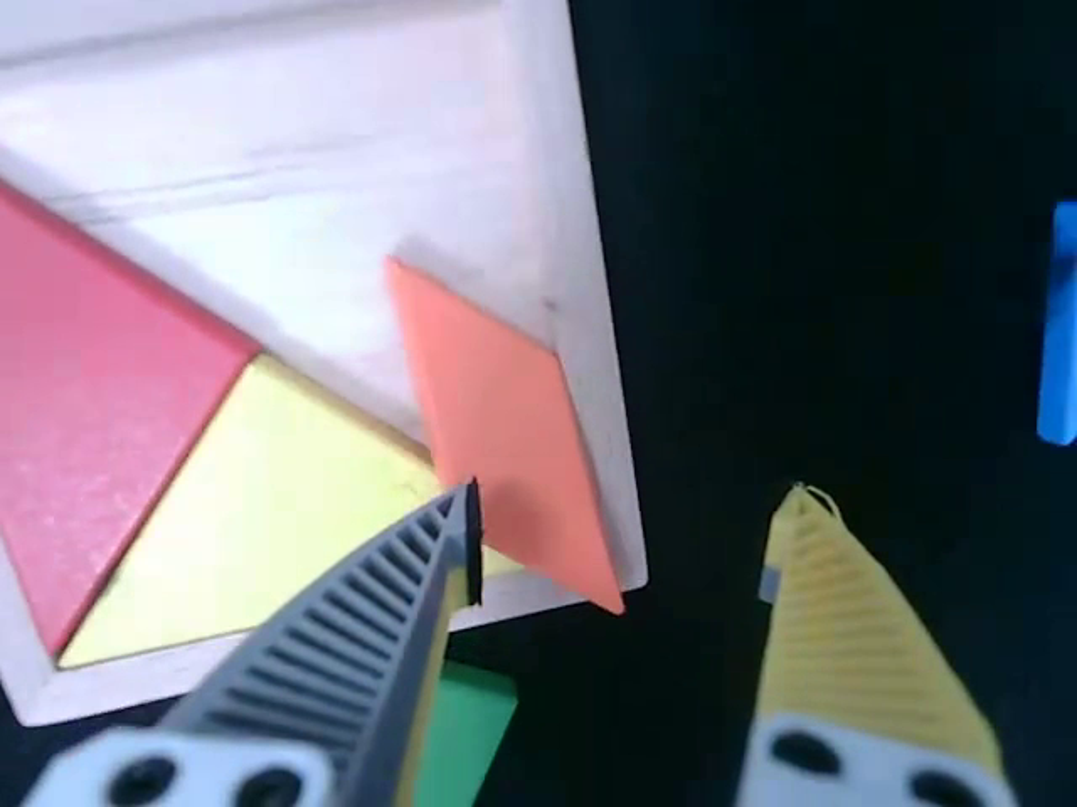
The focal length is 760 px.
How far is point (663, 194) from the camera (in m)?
0.139
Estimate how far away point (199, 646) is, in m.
0.144
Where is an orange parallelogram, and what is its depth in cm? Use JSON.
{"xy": [507, 436], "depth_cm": 14.3}
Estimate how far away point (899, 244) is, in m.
0.146
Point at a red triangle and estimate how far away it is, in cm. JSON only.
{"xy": [103, 387], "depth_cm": 12.8}
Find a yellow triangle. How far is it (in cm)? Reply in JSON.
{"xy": [254, 520], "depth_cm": 14.0}
